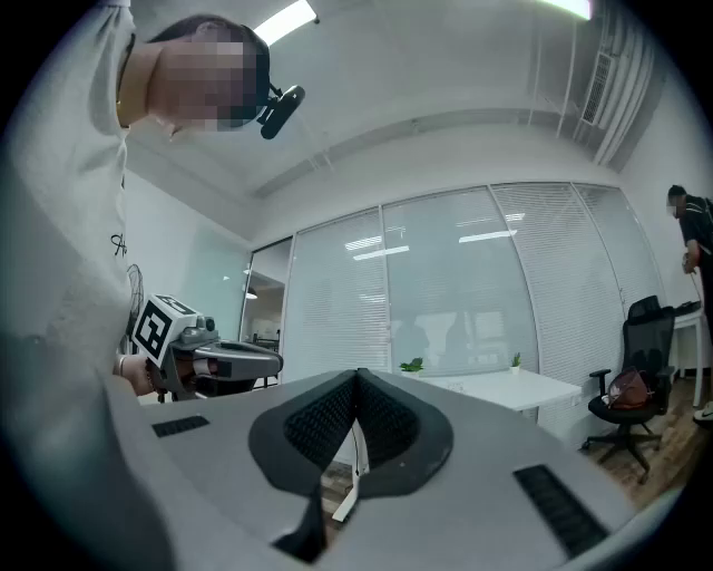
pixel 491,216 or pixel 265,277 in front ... Pixel 491,216
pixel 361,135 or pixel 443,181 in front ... Pixel 443,181
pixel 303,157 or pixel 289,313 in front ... Pixel 289,313
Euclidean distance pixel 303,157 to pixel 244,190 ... 1.19 meters
